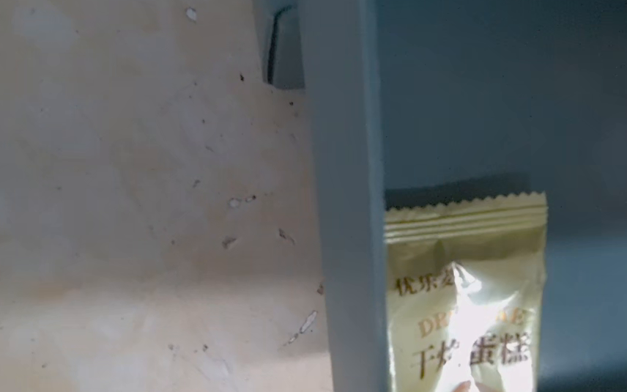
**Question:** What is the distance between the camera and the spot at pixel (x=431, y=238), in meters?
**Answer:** About 0.104 m

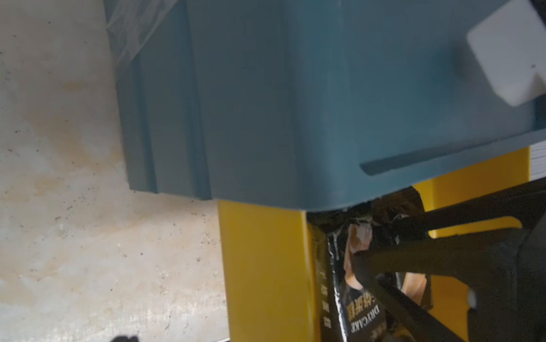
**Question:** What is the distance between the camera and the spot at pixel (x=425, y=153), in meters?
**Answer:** About 0.115 m

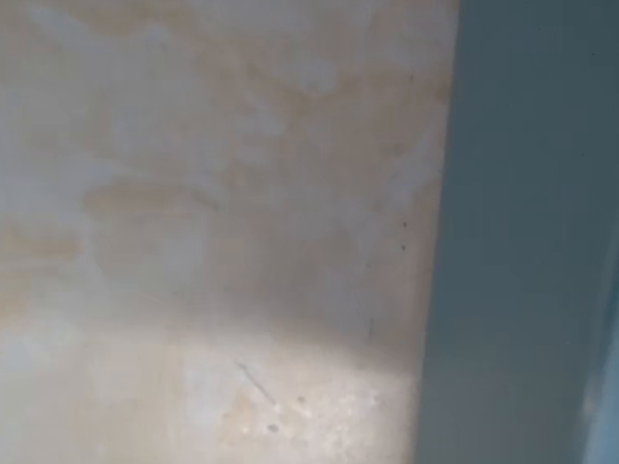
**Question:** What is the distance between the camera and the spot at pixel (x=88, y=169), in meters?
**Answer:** About 0.105 m

